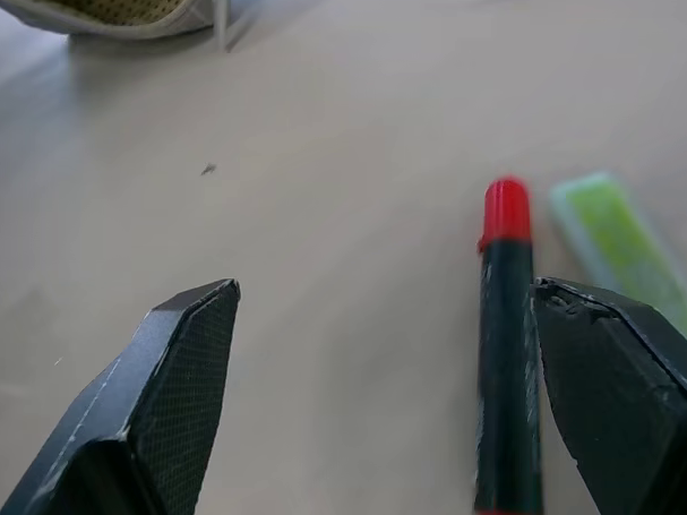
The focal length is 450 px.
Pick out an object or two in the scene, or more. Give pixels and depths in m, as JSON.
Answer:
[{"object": "red cap", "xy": [507, 212], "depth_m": 0.154}]

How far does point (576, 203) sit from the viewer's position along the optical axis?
0.156 metres

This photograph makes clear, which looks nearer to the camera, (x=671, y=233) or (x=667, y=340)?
(x=667, y=340)

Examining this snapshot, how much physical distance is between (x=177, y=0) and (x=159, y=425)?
0.287m

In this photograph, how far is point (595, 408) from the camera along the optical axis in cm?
7.1

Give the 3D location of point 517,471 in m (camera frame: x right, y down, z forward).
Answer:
(0.046, 0.056, 0.118)

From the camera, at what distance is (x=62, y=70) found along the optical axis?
31.3 cm

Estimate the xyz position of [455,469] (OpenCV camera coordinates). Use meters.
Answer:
(0.032, 0.061, 0.128)

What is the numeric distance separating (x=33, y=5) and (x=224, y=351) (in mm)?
301

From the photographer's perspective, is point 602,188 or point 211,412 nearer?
point 211,412

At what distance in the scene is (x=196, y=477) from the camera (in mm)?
73

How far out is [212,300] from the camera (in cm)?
8.5

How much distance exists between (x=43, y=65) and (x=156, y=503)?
369mm

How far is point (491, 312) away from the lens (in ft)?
0.461

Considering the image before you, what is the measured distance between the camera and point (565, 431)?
0.084 meters

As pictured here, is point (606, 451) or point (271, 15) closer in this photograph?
point (606, 451)

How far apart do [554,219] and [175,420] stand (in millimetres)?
139

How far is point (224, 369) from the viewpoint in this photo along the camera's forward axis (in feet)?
0.304
